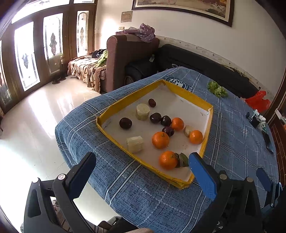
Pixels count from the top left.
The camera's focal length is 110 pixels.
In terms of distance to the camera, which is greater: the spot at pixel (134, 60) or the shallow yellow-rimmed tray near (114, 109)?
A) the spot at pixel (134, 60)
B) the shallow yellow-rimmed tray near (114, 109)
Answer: A)
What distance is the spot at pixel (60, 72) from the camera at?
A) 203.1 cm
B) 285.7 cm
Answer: A)
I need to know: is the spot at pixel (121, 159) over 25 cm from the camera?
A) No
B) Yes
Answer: A)
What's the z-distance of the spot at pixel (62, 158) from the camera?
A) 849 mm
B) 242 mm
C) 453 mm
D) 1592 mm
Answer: A)
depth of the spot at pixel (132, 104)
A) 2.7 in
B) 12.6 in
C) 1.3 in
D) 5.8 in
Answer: B)
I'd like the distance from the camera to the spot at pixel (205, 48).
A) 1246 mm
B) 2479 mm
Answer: A)
